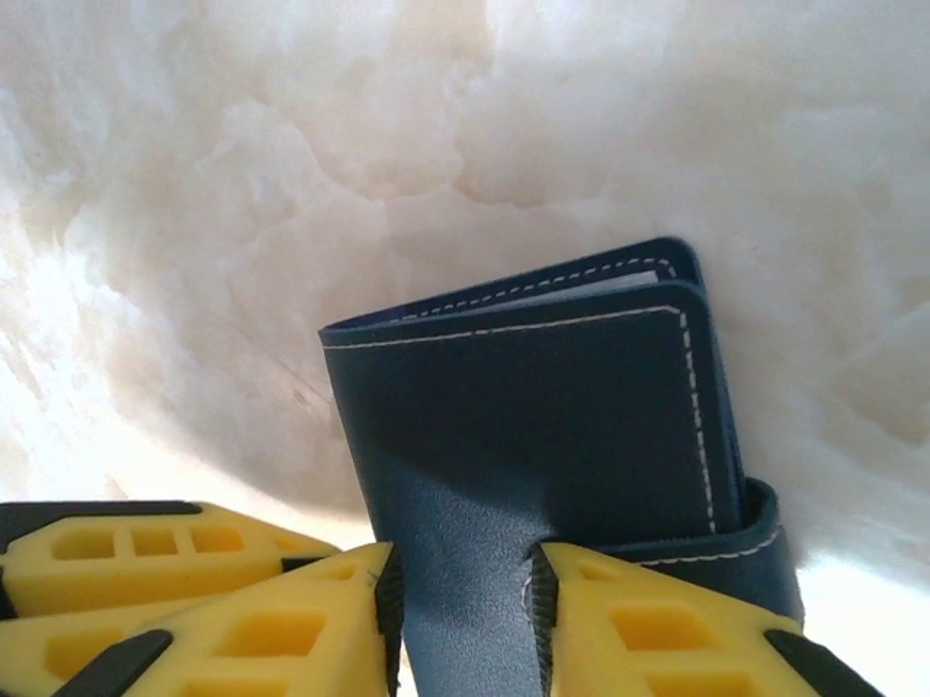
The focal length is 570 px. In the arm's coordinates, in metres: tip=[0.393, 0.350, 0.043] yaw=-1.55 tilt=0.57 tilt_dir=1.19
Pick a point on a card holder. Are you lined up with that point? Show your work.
Card holder: pixel (520, 410)
Where the gripper would land: (500, 537)
Error right in the picture: about 0.005 m
Error up in the picture: about 0.025 m
Picture right, in the arm's axes = (cos(yaw), sin(yaw)) = (cos(-1.55), sin(-1.55)) = (0.021, -1.000)
Picture up, in the arm's axes = (-sin(yaw), cos(yaw)) = (1.000, 0.021)
Move = error right * picture right + error up * picture up = 0.005 * (0.021, -1.000) + 0.025 * (1.000, 0.021) = (0.025, -0.004) m
Goal = tip + move = (0.393, 0.350) + (0.025, -0.004) = (0.418, 0.346) m
Distance to move = sqrt(0.025^2 + (-0.004)^2) = 0.025 m
Lined up (within 0.02 m)? 0.025 >= 0.02, so no
